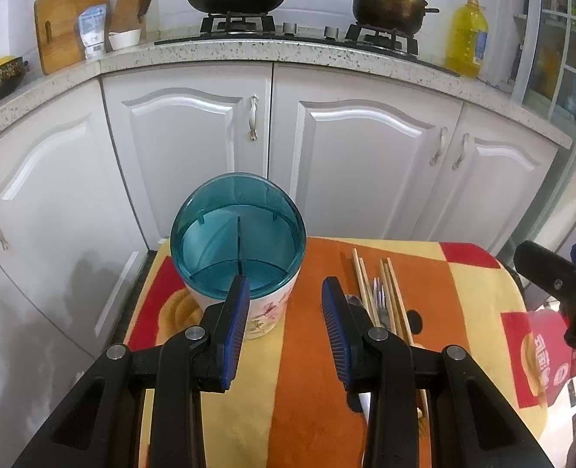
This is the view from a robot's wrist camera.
In this photo, of the surface at <284, 334> and the surface at <345, 357>, the one closer to the camera is the surface at <345, 357>.
From the lens, the surface at <55, 224> is about 431 millimetres away.
The camera sees the surface at <275, 129> at a depth of 571 millimetres.
Looking through the camera, the surface at <373, 226> is about 755 millimetres away.
From the lens, the surface at <257, 146> is about 602 millimetres away.
